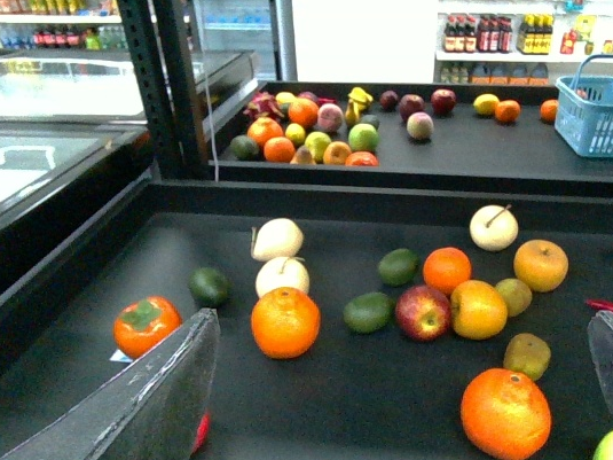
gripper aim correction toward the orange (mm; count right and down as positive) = 140, 334
